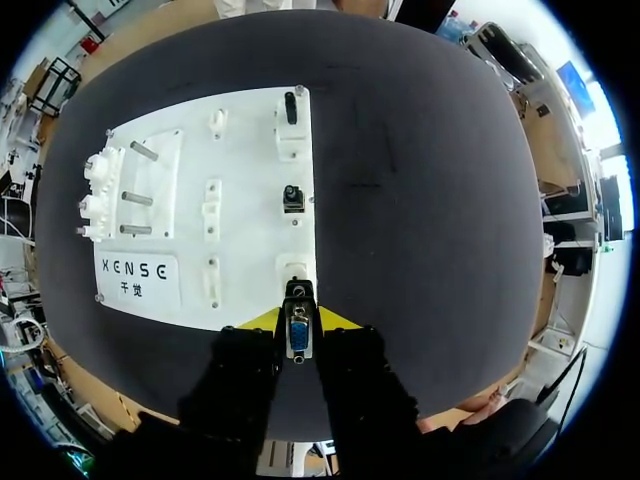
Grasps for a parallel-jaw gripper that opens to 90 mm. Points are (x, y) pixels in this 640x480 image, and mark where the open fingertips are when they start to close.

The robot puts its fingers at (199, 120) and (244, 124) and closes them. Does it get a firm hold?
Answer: Yes

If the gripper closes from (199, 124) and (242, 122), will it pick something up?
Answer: Yes

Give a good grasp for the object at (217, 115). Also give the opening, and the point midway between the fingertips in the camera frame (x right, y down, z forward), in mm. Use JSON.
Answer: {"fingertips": [[205, 124], [235, 120]], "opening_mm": 34, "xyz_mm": [-91, -114, 183]}

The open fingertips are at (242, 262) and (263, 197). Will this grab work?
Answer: No

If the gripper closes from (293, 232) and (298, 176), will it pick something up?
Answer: Yes

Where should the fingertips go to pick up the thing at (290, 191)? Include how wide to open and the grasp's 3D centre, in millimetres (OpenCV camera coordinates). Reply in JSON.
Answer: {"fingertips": [[272, 204], [317, 202]], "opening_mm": 38, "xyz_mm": [-11, -26, 178]}

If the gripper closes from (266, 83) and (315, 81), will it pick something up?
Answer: No

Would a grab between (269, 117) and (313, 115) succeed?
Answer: Yes

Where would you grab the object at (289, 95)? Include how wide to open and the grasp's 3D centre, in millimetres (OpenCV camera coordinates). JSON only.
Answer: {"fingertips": [[263, 122], [318, 116]], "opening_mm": 48, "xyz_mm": [-14, -100, 164]}

